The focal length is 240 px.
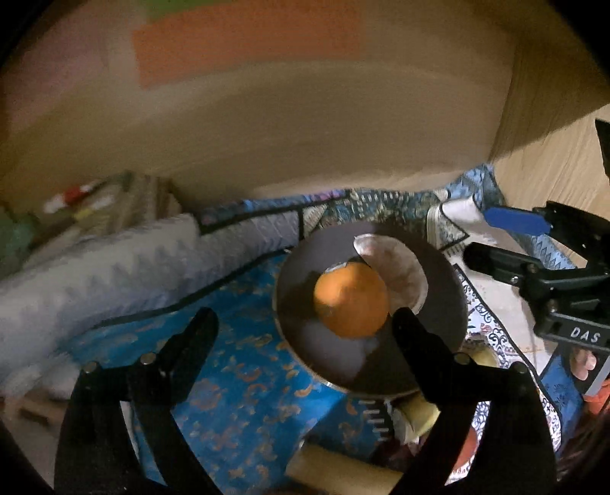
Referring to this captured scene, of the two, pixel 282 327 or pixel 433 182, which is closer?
pixel 282 327

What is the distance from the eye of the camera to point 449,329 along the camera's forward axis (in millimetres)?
184

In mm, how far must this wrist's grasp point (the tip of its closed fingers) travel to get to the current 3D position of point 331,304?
43

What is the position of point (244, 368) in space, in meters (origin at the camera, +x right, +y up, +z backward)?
(-0.050, -0.103, -0.174)

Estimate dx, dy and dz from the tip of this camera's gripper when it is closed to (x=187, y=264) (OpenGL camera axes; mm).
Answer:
(-83, 22, -22)

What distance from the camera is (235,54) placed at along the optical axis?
136mm

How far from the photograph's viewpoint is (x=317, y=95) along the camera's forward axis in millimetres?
188

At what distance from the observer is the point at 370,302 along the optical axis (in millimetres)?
162

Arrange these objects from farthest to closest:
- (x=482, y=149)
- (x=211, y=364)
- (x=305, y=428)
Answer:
(x=482, y=149), (x=211, y=364), (x=305, y=428)

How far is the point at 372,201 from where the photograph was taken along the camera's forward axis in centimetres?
28.8

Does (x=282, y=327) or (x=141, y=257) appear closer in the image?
(x=141, y=257)

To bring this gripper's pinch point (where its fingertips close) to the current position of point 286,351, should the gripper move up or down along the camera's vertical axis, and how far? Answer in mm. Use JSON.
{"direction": "down", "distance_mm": 56}

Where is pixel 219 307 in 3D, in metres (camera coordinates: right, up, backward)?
(-0.076, -0.054, -0.193)

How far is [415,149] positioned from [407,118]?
5.2 centimetres

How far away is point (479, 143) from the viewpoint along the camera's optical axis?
0.955 ft

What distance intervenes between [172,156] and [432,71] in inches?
11.76

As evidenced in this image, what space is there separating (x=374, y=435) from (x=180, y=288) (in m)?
0.190

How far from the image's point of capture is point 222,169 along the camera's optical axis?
21.5 cm

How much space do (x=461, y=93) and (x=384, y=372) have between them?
347 mm

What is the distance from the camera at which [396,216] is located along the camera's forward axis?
12.19 inches

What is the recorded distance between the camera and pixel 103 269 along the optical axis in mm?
94

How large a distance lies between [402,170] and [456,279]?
165 millimetres

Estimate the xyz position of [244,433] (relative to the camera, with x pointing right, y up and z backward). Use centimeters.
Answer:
(-4.8, -15.1, -13.9)

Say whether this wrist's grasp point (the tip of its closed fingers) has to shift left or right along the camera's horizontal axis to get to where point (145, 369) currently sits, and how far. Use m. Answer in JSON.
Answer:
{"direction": "left", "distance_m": 0.054}

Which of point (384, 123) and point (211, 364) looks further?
point (384, 123)

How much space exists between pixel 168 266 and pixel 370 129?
23.8 centimetres

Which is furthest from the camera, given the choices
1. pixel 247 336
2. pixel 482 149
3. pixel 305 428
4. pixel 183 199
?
pixel 482 149
